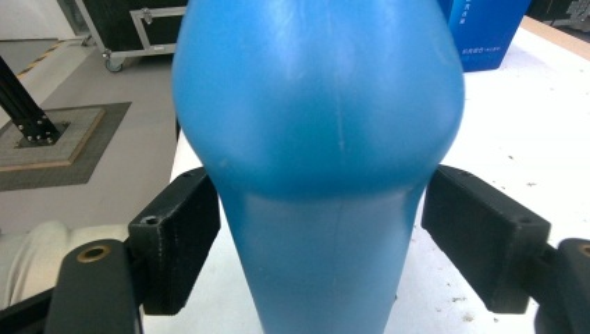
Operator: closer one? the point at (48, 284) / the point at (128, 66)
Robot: The point at (48, 284)
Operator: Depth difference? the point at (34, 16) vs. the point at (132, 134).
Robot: 2.8 feet
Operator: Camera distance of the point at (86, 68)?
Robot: 6.3 feet
